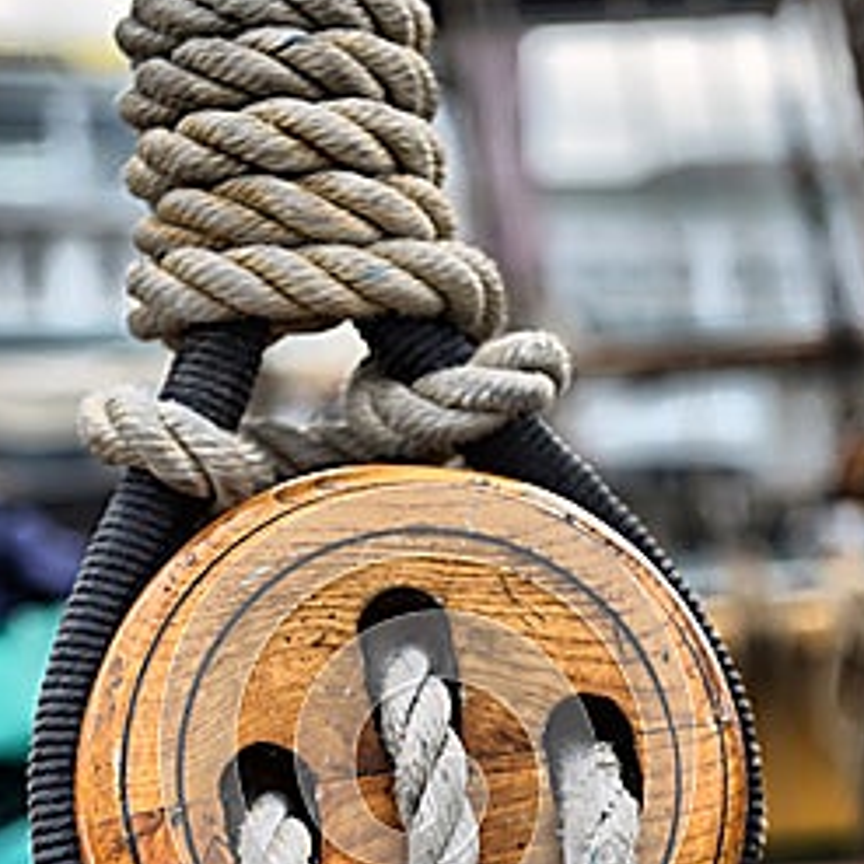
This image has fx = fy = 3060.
**Question:** Camera distance of the wooden pulley block @ (309,732)?
1. 31.7 inches 2. 15.6 inches 3. 130.8 inches 4. 64.4 inches
**Answer:** 1. 31.7 inches

